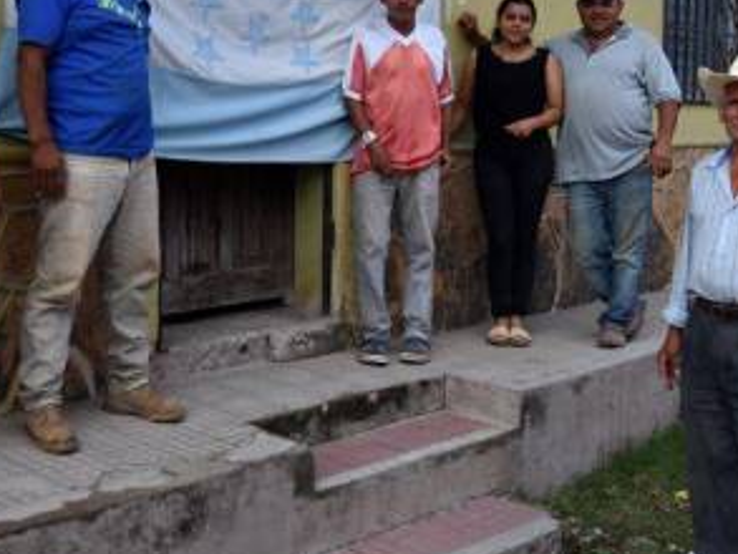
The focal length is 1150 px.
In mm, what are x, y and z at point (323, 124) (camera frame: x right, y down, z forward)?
(-202, -675, 5046)

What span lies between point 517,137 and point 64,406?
8.29 feet

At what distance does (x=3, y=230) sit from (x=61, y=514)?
1.29 meters

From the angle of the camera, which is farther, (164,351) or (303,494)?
(164,351)

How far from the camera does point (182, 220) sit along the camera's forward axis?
4.98m

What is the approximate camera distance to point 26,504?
124 inches

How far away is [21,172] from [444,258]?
2432 millimetres

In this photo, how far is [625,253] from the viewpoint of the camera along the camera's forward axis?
5565mm

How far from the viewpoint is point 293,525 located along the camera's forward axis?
12.3 feet

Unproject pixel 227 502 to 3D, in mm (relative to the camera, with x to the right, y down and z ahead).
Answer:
(-427, 675, 3504)

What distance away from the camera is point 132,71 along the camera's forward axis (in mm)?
3686

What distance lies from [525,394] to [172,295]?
5.10ft

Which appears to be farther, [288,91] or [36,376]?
[288,91]

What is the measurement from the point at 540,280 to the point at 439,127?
5.39ft

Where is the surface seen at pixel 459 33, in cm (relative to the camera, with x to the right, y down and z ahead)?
(46, -124, 579)

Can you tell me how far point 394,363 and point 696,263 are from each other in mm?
1764

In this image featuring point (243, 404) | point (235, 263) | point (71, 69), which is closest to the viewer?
point (71, 69)

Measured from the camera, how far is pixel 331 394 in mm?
4481

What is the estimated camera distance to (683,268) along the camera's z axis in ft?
12.1

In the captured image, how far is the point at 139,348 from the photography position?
3999 mm

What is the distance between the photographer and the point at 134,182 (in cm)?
382

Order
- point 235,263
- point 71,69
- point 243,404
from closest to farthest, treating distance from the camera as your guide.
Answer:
point 71,69 < point 243,404 < point 235,263
